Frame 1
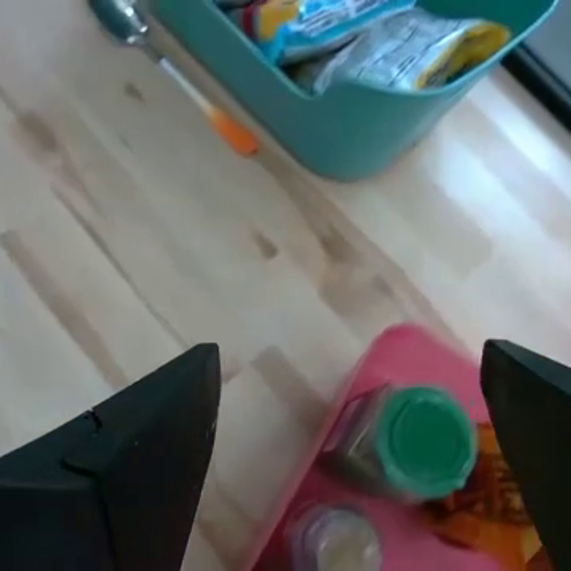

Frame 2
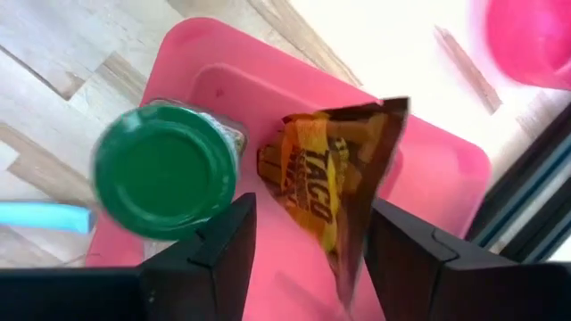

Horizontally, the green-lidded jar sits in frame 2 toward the left.
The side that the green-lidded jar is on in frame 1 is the right.
